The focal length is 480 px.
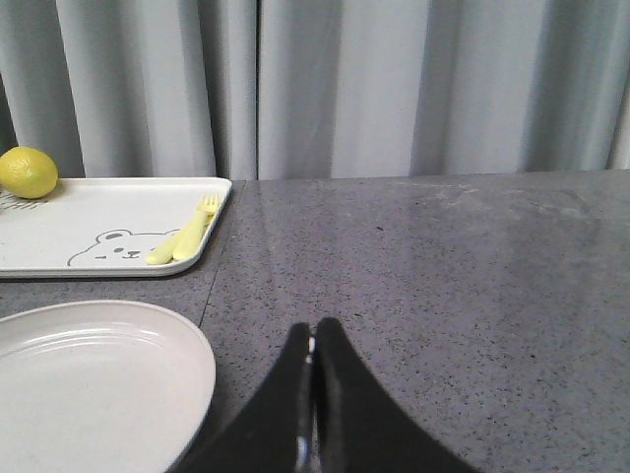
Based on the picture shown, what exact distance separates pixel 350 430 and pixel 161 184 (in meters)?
0.653

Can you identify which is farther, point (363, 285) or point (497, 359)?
point (363, 285)

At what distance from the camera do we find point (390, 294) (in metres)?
0.417

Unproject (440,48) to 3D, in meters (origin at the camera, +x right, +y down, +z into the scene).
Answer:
(0.178, -0.244, 0.676)

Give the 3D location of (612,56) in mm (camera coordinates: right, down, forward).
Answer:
(416, -232, 675)

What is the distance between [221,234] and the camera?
0.542 m

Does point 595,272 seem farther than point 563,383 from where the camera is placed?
Yes

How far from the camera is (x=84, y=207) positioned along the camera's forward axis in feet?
2.009

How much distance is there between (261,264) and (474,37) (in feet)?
1.475

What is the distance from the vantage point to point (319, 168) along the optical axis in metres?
0.745

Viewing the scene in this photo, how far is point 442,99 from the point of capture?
71.3 centimetres

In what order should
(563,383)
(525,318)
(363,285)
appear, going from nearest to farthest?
1. (563,383)
2. (525,318)
3. (363,285)

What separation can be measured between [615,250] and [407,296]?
23.8cm

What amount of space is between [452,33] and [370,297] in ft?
1.445

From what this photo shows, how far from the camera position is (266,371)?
32.8cm

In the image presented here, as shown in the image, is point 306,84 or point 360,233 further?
point 306,84

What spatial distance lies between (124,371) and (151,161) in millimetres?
468

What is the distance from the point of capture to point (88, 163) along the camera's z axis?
2.346 feet

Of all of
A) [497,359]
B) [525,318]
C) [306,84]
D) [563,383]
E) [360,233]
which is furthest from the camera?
[306,84]

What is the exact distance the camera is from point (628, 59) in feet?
2.240

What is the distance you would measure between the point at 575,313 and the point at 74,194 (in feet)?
1.976

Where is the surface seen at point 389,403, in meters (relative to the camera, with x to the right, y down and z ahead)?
(0.012, 0.028, 0.078)

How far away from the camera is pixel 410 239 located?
520 mm
